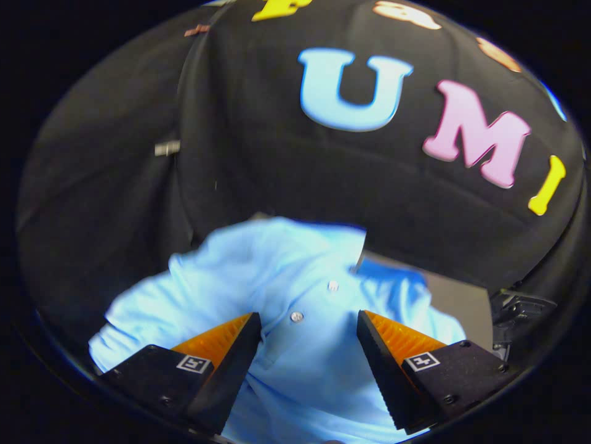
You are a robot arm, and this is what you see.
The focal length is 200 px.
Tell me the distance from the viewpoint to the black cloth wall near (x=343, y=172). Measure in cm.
~61.7 centimeters

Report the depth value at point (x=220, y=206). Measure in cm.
~87.8 centimeters

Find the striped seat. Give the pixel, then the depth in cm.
I can't see the striped seat here.

